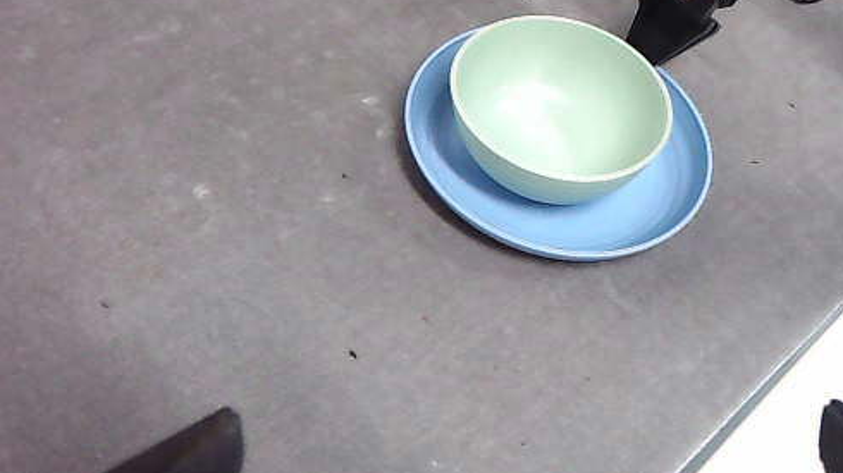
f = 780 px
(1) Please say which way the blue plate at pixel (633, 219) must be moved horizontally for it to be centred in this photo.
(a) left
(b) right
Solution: a
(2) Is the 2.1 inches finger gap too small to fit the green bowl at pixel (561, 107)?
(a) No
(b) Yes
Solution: b
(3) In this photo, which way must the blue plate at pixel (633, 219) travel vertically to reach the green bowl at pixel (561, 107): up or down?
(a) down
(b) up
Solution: b
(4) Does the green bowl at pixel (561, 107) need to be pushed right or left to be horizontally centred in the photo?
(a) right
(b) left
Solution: b
